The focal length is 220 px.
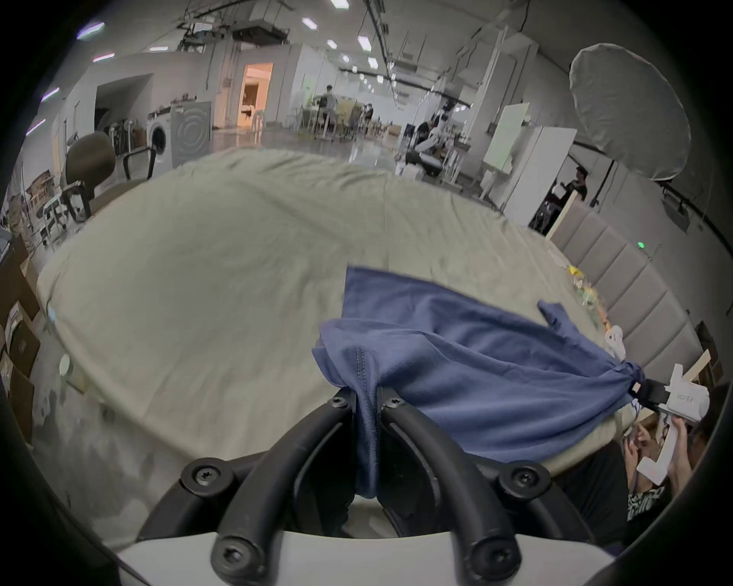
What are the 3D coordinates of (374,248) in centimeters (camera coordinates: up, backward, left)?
(8.5, -39.5, -1.4)

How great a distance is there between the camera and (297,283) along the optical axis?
29.0cm

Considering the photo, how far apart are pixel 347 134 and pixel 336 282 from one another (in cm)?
631.2

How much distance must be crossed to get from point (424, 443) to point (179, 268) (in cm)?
37.6

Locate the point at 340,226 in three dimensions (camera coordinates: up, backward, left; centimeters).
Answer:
(13.6, -42.1, 5.3)

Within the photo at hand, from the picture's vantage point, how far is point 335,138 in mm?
4468

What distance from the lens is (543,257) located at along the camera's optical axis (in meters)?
0.725

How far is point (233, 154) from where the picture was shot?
0.730m

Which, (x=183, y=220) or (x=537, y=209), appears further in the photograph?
(x=537, y=209)

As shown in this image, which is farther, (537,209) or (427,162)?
(427,162)

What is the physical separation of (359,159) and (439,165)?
1.459 meters

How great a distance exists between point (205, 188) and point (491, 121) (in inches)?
245.37

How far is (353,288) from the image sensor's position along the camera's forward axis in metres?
0.303

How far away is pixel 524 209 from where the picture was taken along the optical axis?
238.1cm

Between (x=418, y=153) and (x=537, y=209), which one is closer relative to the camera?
(x=537, y=209)

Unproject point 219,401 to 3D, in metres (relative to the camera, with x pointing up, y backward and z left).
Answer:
(-0.104, -0.162, 0.142)

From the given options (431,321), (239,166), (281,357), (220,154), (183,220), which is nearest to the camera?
(281,357)

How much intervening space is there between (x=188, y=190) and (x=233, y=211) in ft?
0.827

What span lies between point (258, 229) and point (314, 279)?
16.9 centimetres

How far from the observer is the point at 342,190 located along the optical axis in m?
0.572

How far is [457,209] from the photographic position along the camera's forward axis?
750mm

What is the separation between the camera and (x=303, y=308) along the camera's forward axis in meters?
0.265

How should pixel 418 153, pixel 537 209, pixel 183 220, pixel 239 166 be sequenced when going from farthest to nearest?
pixel 418 153 → pixel 537 209 → pixel 239 166 → pixel 183 220
